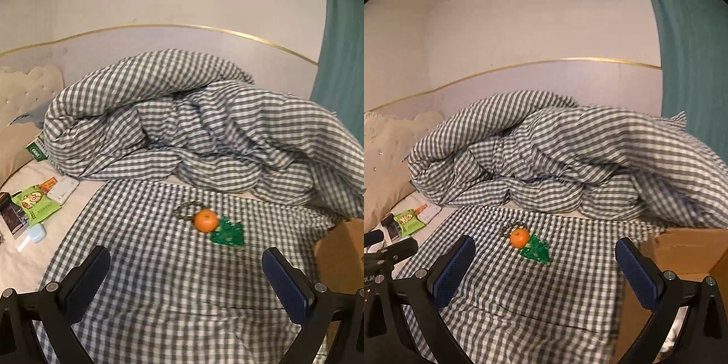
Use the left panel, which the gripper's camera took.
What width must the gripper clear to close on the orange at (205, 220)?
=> About 5.9 cm.
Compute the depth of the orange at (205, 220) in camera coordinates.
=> About 42.5 cm.
